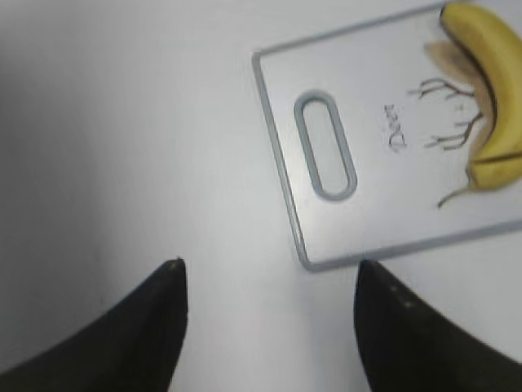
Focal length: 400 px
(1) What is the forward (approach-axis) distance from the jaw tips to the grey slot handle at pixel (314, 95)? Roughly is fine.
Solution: 28 centimetres
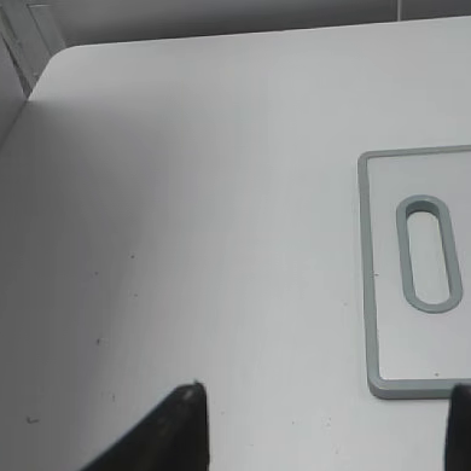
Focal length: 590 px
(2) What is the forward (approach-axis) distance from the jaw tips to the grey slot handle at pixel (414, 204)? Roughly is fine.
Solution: 34 centimetres
